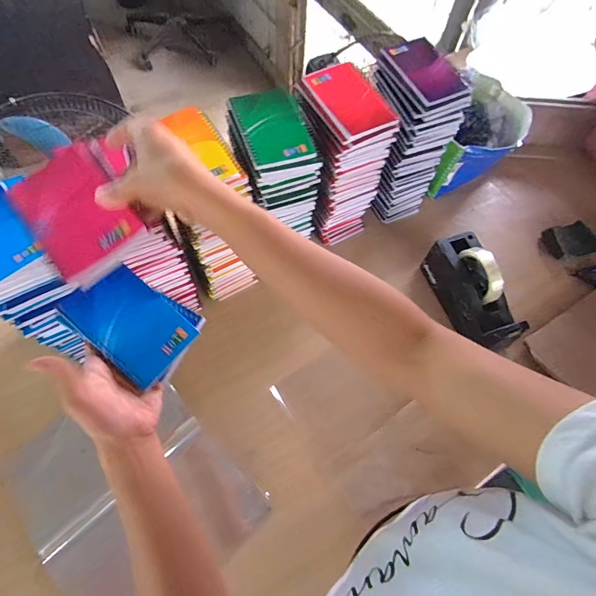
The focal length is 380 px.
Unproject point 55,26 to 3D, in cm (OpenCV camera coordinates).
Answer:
(-106.1, -119.1, 167.1)

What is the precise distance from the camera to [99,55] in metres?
1.836

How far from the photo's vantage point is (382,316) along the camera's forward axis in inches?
12.35

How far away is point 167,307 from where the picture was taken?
1.330 feet

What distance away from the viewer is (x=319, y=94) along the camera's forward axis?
539 millimetres

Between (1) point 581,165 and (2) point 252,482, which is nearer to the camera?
(2) point 252,482

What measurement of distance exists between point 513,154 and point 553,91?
0.368 metres

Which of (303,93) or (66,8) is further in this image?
(66,8)

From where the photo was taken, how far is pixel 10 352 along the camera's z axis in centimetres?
71.9

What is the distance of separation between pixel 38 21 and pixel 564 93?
2.060 metres

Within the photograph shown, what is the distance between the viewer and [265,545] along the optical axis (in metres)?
0.548

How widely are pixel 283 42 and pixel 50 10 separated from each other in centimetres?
116.0

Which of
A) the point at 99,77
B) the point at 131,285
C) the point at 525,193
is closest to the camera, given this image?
the point at 131,285

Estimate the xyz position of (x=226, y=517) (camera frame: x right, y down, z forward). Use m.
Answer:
(-0.135, 0.416, 0.721)

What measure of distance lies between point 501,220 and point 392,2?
1111 millimetres

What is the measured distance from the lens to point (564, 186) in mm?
957

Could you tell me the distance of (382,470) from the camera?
0.607m

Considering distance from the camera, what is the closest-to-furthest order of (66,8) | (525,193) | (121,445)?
1. (121,445)
2. (525,193)
3. (66,8)

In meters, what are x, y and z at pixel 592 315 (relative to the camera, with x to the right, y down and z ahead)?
(0.623, 0.038, 0.806)

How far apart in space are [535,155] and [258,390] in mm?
888

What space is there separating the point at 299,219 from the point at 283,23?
2.032m

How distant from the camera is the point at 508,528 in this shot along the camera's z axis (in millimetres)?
233

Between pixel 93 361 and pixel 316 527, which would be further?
pixel 316 527
